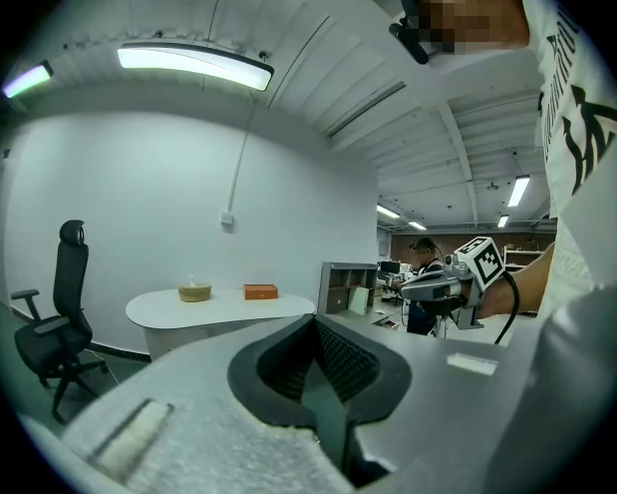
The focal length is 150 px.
### Say the depth of the point at column 373, row 291. Roughly is fine. Say it as you would aloud.
One thousand nine hundred seventy-two millimetres

### Say the depth of the table at column 219, row 307. Roughly is fine. Say it as you would aloud.
Eight hundred two millimetres

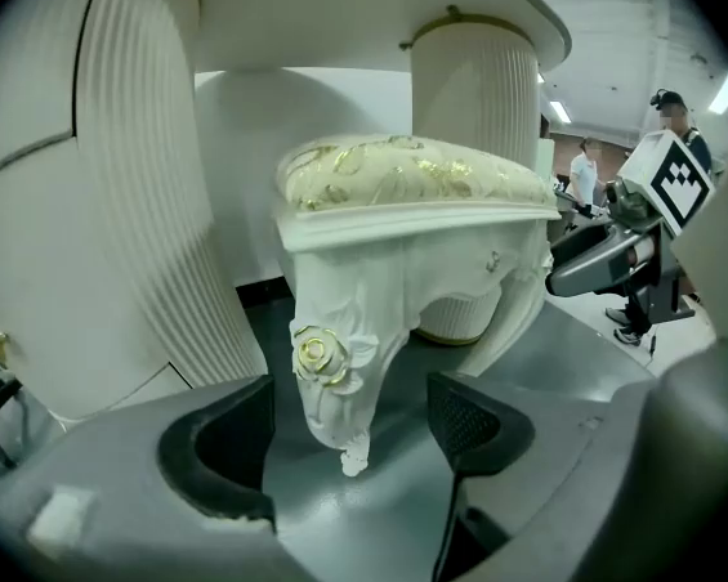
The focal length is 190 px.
### Say the depth of the point at column 177, row 182. Roughly is fine. Say it as you would aloud.
One hundred seventy-two millimetres

### Say the depth of the point at column 474, row 142. Roughly is fine. Say it as you would aloud.
Two hundred fifty-two millimetres

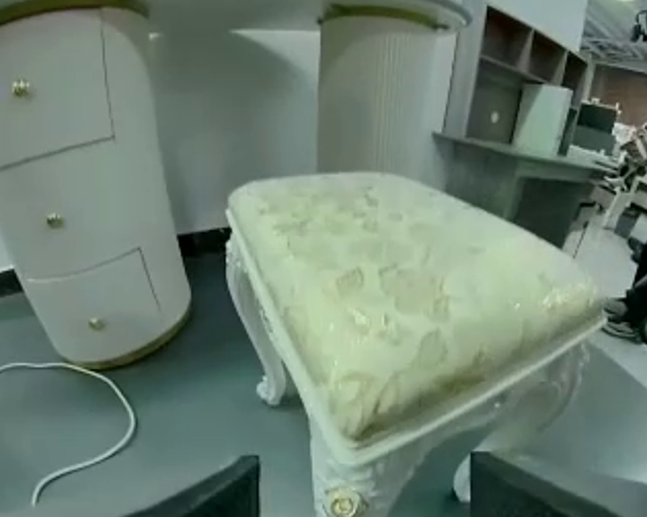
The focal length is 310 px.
### Say the depth of the point at column 235, row 454. Roughly is fine. Say it as you would aloud.
Four hundred seventy-five millimetres

### Say the depth of the point at column 520, row 70. Roughly is fine. Say it as you would aloud.
One thousand one hundred forty-eight millimetres

